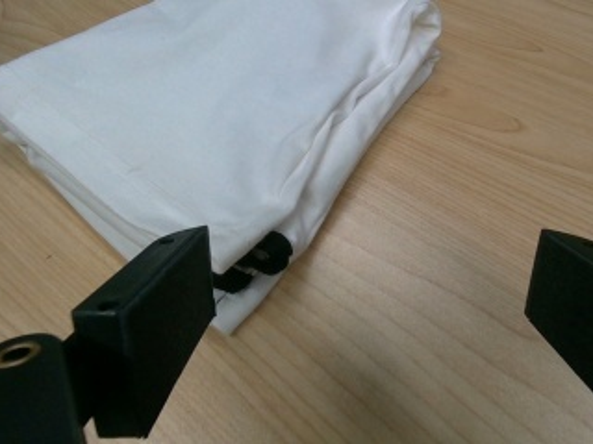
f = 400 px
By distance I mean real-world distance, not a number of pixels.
The distance separating the spot at pixel (582, 193) and the spot at pixel (247, 304) is roughly 14.9 centimeters.
Depth comparison of the spot at pixel (76, 341) and the cloth at (210, 119): the farther is the cloth at (210, 119).
The range from the camera to the spot at pixel (50, 291) is 17.1 centimeters.
From the viewpoint of this photo, the spot at pixel (162, 202) is 16.1 centimeters away.
